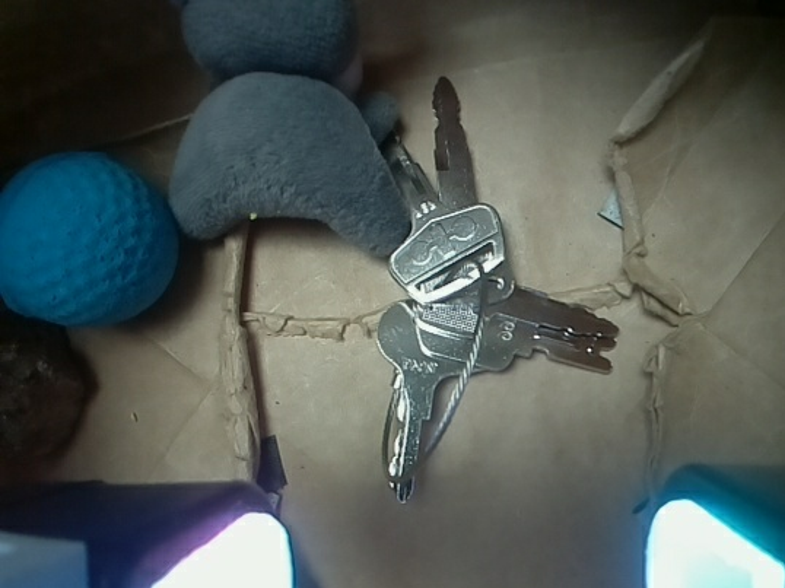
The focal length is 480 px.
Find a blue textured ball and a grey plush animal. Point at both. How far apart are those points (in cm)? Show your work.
Blue textured ball: at (89, 232), depth: about 9.6 cm
Grey plush animal: at (280, 142), depth: about 9.6 cm
Gap in the image plane: about 4.5 cm
Depth gap = 9.6 - 9.6 = 0.0 cm
Distance = sqrt(gap in the image plane^2 + depth gap^2) = sqrt(4.5^2 + 0.0^2) = 4.5 cm
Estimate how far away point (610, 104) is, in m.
0.12
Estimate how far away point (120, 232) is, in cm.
10.0
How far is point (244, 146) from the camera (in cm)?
9.6
